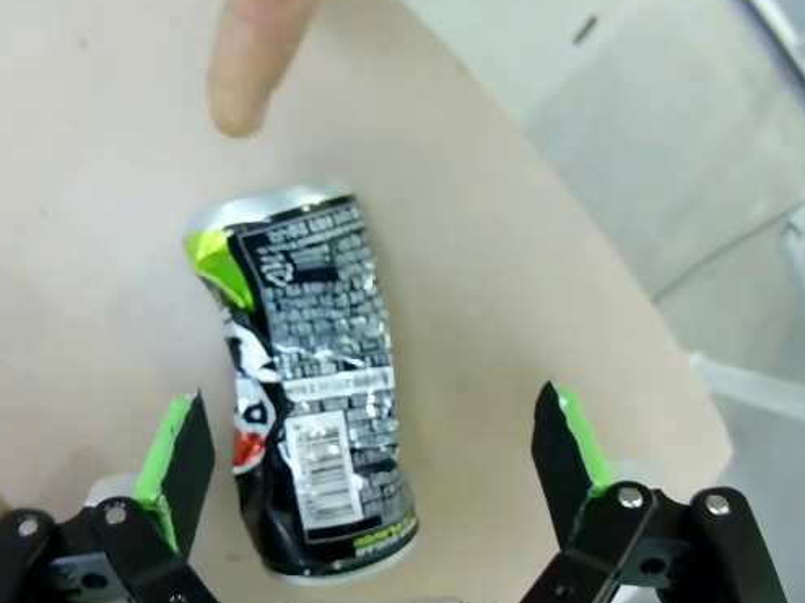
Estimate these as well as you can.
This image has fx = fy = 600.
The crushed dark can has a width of 1.8 in.
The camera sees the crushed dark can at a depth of 6.1 in.
